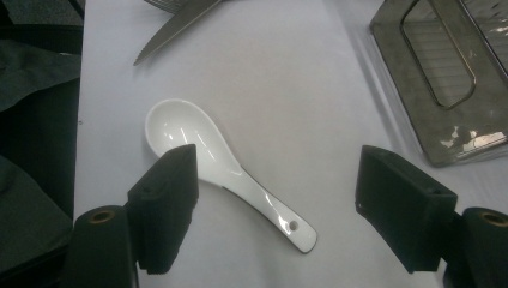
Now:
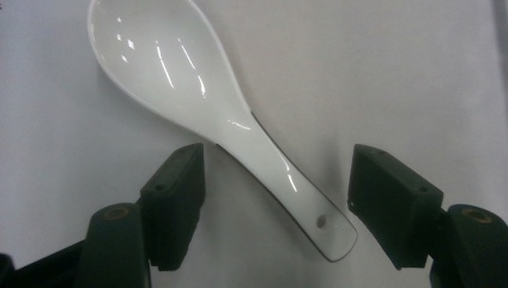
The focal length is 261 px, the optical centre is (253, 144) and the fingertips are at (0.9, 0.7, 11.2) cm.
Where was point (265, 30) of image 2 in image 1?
[242, 118]
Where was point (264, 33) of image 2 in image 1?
[242, 119]
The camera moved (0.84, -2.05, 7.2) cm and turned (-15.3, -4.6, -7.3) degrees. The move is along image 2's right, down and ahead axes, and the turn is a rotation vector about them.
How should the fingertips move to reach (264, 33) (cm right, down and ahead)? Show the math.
In image 1: (242, 119)
Lens distortion: small, but the parallax is too slight for a reliable depth
Depth ≈ 11.8 cm
Right of the camera = (x − centre x) × depth ÷ focal length = (264 − 253) × 11.8 ÷ 261 = 0.5 cm
Down from the camera = (y − centre y) × depth ÷ focal length = (33 − 144) × 11.8 ÷ 261 = -5.0 cm
From the fingertips = (right, down, depth) − fingertips = (0.5, -5.0, 11.8) − (0.9, 0.7, 11.2) = (-0.4, -5.7, 0.6) cm
Between the fingers? no
